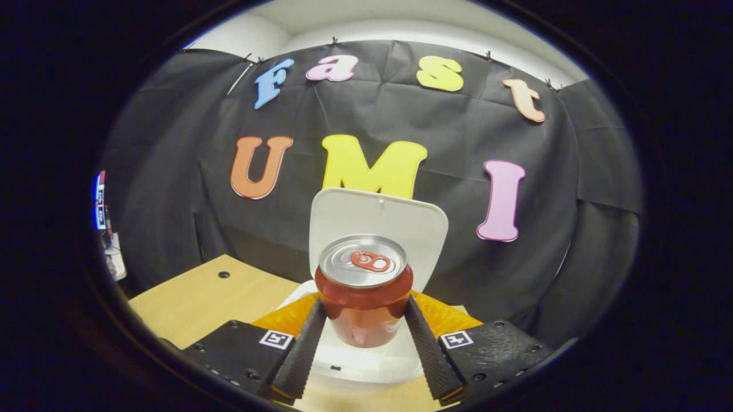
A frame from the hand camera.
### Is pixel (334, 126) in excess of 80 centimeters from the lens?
No

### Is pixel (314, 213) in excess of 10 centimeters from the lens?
Yes

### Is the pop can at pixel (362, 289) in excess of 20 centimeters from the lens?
No

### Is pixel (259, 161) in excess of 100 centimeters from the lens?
No

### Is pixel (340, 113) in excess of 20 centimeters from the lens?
Yes

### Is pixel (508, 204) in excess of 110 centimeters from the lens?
No

